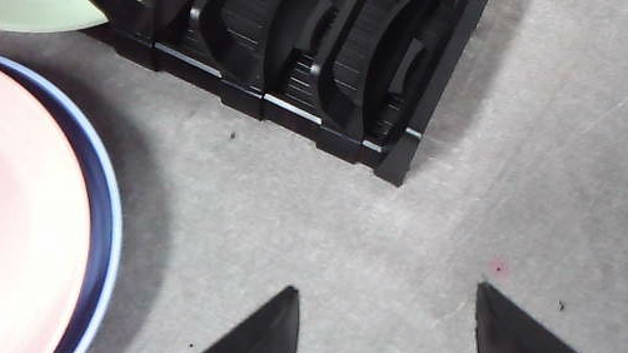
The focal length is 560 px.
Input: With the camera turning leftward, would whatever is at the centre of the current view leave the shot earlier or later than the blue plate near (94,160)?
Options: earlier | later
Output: earlier
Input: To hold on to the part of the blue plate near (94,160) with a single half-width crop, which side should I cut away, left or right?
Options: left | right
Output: right
